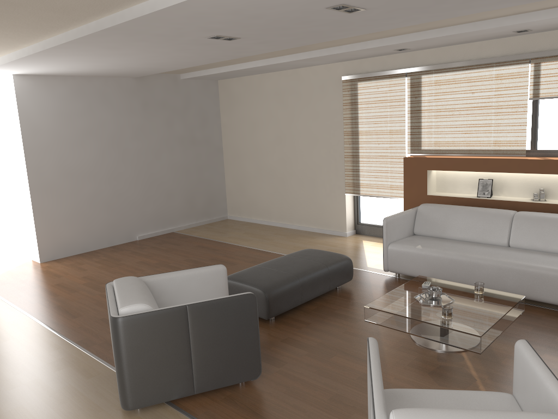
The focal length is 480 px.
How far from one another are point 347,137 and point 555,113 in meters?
2.60

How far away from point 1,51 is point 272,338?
3984 millimetres

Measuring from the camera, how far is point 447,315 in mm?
3441

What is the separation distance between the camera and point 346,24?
4033 mm

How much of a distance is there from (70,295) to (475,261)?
4.21m

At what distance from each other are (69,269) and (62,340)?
91.4 inches

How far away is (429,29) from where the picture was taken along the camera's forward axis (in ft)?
16.3

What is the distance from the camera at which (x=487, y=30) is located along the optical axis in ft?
15.5

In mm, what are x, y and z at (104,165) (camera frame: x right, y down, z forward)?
(-2591, -661, 7191)

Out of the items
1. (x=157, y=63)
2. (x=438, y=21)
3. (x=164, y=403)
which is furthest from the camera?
(x=157, y=63)

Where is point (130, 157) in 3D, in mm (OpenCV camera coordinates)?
(-2300, -798, 7485)

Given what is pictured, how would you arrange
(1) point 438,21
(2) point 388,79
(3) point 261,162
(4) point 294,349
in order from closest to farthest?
(4) point 294,349, (1) point 438,21, (2) point 388,79, (3) point 261,162

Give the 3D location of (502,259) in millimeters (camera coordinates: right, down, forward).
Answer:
(2063, 465, 4458)

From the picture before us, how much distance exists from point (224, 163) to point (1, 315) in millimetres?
4811

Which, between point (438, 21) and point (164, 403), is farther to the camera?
point (438, 21)

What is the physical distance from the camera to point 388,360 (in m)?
3.51

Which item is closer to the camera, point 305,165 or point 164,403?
point 164,403

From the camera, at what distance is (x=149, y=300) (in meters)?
3.06

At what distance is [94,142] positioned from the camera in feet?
23.1

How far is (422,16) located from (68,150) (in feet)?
16.7

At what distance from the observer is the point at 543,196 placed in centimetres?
530

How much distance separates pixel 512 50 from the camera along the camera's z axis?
525 cm

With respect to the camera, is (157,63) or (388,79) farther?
(388,79)
